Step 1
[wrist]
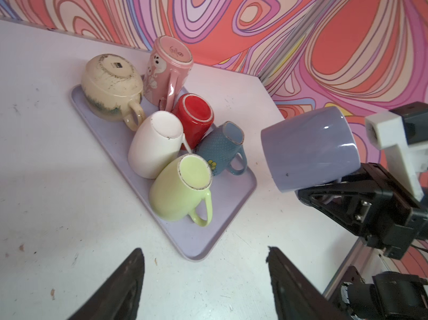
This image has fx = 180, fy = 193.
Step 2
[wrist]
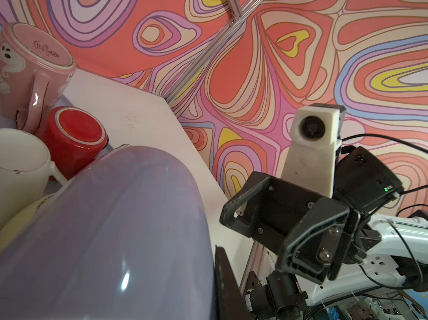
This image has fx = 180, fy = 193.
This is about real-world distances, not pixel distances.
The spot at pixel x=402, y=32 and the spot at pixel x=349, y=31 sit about 13.2 cm from each other.
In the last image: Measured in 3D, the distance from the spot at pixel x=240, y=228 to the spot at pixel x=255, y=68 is 70.1 cm.
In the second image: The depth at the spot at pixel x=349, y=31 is 60.7 cm.
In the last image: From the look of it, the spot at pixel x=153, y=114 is 65.5 cm from the camera.
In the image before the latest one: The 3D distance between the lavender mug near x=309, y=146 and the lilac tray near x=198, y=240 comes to 23.5 cm.
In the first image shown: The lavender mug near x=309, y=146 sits 20.0 cm from the camera.
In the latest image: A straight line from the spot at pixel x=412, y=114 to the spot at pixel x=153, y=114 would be 83.1 cm long.
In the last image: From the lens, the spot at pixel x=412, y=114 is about 57.1 cm away.
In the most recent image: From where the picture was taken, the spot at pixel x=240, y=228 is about 17.4 cm away.
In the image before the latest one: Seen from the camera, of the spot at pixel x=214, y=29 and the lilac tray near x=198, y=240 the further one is the spot at pixel x=214, y=29.
